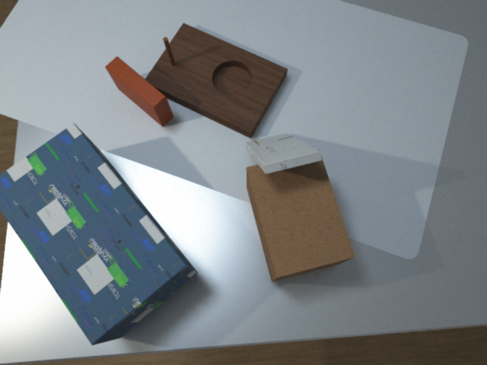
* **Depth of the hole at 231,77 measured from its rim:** 1.1 centimeters
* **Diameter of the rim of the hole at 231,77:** 4.4 centimeters
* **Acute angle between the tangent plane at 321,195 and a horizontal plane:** 0°
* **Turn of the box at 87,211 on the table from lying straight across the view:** 50°
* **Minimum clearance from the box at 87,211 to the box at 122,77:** 6.5 centimeters
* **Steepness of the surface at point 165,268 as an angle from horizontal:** 0°
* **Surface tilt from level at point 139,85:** 0°
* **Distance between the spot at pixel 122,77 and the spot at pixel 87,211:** 15.0 centimeters
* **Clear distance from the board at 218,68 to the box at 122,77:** 0.5 centimeters
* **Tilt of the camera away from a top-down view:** 17°
